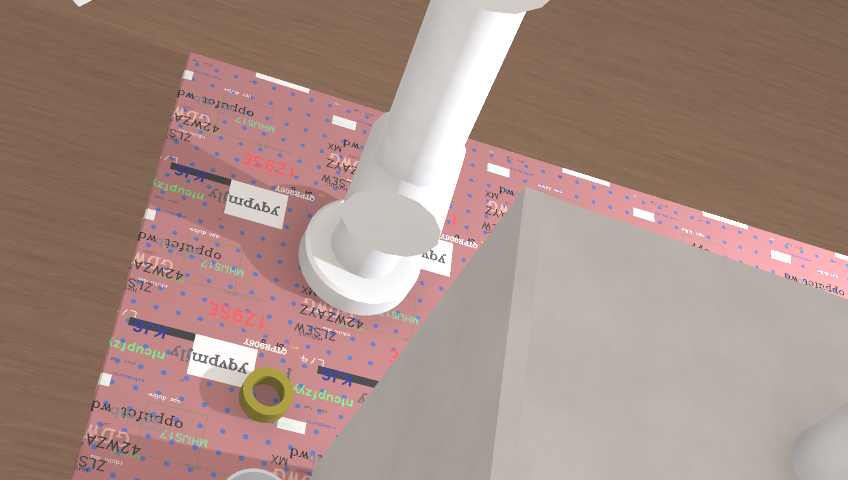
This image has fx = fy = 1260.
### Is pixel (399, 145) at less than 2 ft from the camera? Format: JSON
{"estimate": false}

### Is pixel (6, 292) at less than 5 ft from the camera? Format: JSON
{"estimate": false}

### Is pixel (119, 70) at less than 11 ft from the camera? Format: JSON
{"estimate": true}

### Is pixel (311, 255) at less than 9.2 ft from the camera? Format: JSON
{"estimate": true}

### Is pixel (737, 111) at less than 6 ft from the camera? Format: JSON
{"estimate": false}

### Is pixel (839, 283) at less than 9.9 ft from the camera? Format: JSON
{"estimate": true}

